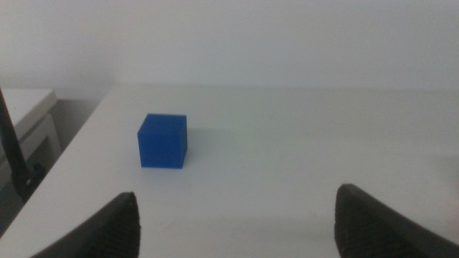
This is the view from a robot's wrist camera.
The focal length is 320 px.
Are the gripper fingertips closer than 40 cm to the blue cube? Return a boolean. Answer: True
